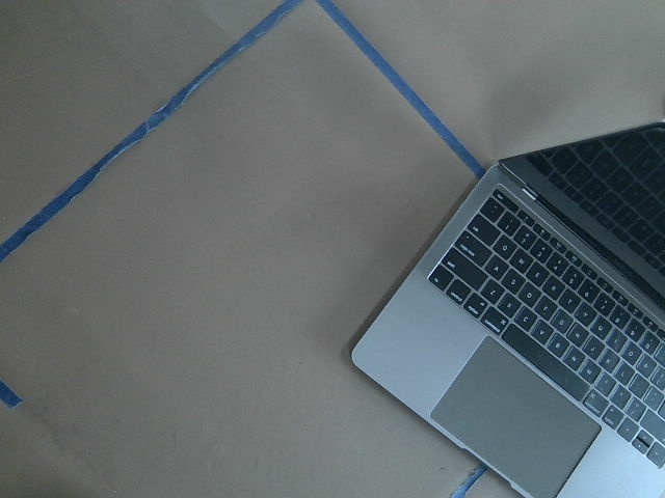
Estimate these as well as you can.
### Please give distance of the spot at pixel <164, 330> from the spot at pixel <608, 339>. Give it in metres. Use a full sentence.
A string stretched from the spot at pixel <164, 330> to the spot at pixel <608, 339> would measure 0.383 m.

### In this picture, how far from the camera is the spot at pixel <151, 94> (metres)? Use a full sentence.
The scene depth at the spot at pixel <151, 94> is 0.385 m.

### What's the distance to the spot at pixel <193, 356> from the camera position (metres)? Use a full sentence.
By my estimate, the spot at pixel <193, 356> is 0.382 m from the camera.

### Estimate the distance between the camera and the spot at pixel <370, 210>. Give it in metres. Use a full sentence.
Seen from the camera, the spot at pixel <370, 210> lies at a depth of 0.408 m.

